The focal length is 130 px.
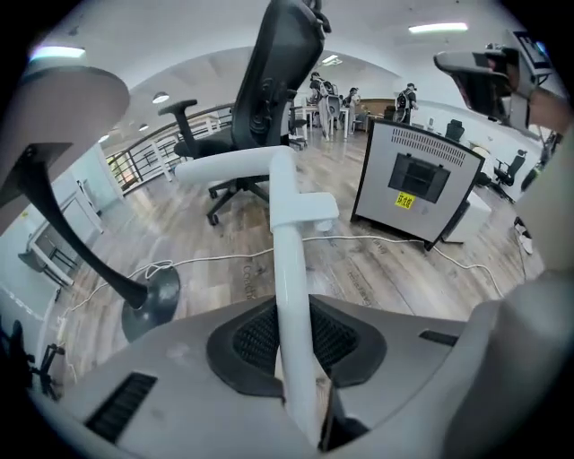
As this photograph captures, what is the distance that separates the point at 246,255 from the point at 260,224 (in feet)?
0.67

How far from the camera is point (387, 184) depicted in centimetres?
42.7

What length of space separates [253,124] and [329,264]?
66.1cm

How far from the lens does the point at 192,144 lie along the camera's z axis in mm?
450

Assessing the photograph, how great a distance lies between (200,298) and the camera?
0.44 metres

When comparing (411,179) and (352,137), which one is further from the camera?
(352,137)

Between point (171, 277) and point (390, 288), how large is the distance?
923mm

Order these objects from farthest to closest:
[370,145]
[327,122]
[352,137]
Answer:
[352,137]
[327,122]
[370,145]

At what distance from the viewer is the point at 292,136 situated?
2.71 m

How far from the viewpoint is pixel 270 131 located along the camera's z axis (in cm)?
50.6

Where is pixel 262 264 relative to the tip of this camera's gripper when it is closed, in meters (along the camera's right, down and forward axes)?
(-0.118, 0.090, 0.436)

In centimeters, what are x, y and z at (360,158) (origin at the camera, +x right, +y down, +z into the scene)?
(93.6, -93.0, 152.4)

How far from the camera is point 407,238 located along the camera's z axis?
553 mm

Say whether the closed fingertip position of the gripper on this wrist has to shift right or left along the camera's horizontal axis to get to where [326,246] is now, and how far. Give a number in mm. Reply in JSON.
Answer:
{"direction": "right", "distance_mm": 154}

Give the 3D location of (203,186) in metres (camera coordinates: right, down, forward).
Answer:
(-0.901, -0.448, 1.250)

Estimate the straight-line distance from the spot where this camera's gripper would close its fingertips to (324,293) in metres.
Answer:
0.38

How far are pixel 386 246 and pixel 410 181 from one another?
0.998ft

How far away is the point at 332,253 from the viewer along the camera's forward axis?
554 millimetres

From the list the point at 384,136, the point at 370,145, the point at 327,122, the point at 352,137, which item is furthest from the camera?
the point at 352,137

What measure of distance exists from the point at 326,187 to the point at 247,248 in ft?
2.35

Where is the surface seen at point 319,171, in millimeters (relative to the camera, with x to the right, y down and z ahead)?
(291, -551, 1212)

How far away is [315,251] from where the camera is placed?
0.57 m

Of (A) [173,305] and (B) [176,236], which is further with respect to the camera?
(B) [176,236]

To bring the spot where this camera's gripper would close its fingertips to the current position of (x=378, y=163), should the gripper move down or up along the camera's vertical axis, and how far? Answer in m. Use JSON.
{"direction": "up", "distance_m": 0.290}

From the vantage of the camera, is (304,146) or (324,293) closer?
(324,293)

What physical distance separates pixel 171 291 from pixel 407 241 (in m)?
1.11

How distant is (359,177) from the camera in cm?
106.7
